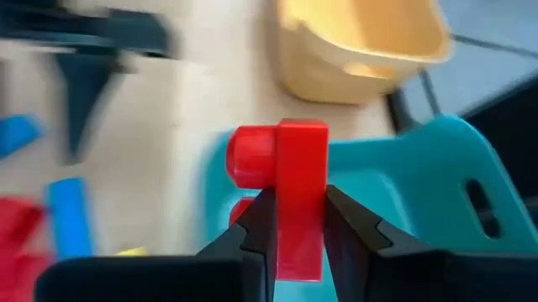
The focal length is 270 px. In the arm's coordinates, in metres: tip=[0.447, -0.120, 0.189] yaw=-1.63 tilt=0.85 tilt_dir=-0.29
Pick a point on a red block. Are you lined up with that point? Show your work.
Red block: pixel (277, 154)
Where the gripper would land if it went straight down: (296, 198)
Error right in the image ≈ -0.012 m
Error up in the image ≈ 0.010 m
Image right, in the arm's axes = (cos(yaw), sin(yaw)) = (cos(-1.63), sin(-1.63)) = (-0.059, -0.998)
Image up, in the arm's axes = (-sin(yaw), cos(yaw)) = (0.998, -0.059)
Move = error right · image right + error up · image up = -0.012 · (-0.059, -0.998) + 0.010 · (0.998, -0.059) = (0.011, 0.011) m
Target = tip + move = (0.447, -0.120) + (0.011, 0.011) = (0.458, -0.109) m
Distance to move = √(0.011² + 0.011²) = 0.016 m
Lined up (within 0.02 m)? 0.016 < 0.02, so yes
